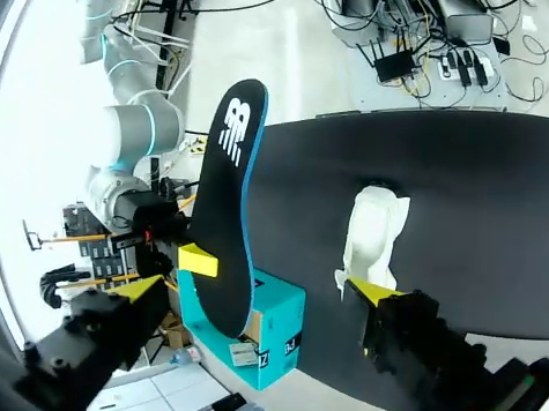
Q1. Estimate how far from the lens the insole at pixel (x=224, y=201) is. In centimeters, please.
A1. 20.8 cm from the camera.

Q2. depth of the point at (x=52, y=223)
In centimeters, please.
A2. Maybe 194.6 cm.

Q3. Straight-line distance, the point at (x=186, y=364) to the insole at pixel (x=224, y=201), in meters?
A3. Somewhere around 3.501 m.

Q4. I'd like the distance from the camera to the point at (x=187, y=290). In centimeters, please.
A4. I'd say 77.6 cm.

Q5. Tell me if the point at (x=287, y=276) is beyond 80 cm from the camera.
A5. nope

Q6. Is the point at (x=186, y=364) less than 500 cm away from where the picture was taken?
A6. yep

